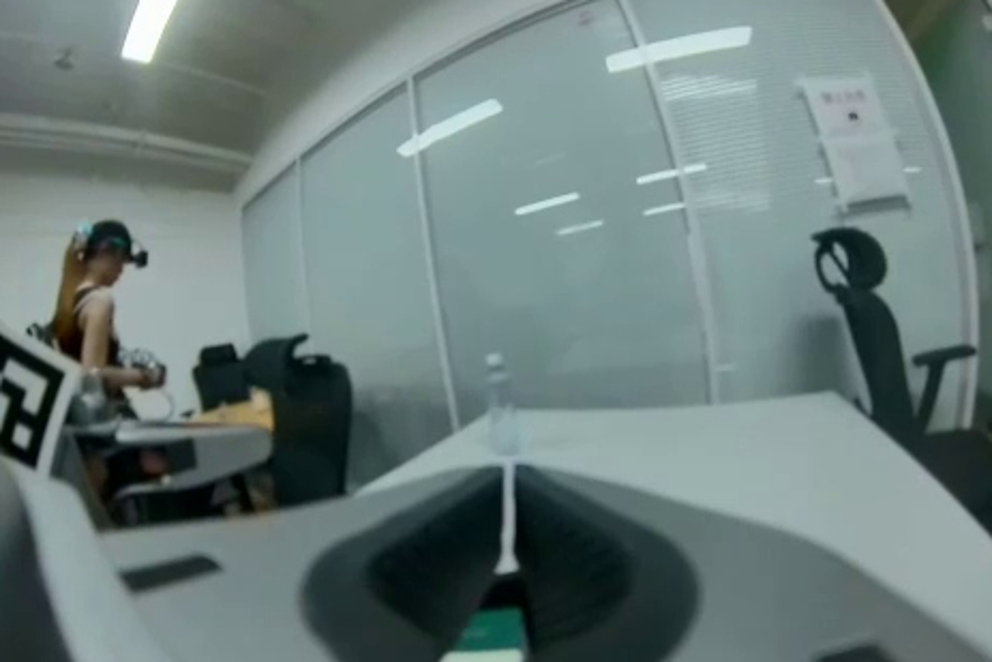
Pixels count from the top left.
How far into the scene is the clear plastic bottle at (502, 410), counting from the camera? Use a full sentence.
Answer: The camera is separated from the clear plastic bottle at (502, 410) by 69.8 centimetres.
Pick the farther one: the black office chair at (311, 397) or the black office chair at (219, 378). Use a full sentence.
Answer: Between the black office chair at (311, 397) and the black office chair at (219, 378), the greater distance from the camera belongs to the black office chair at (219, 378).
